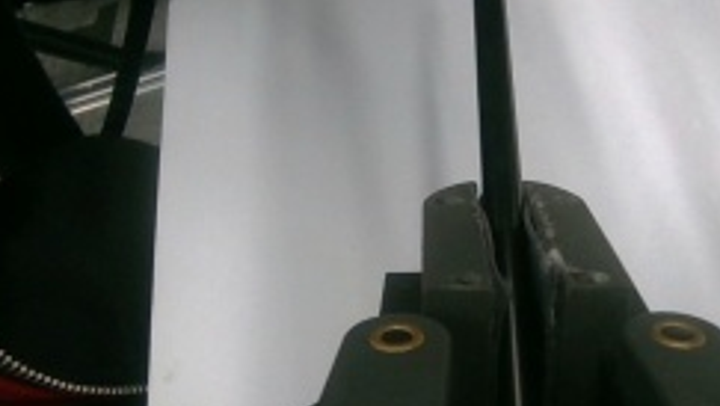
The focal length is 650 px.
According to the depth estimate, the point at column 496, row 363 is 80 mm from the camera.
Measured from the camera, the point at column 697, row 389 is 59 mm away.
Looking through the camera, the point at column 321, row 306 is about 195 mm away.
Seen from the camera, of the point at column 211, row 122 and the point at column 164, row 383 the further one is the point at column 211, row 122.
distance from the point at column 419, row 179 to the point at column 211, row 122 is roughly 91 mm
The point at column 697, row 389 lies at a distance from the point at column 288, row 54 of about 227 mm.
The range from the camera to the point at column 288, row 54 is 264 mm.
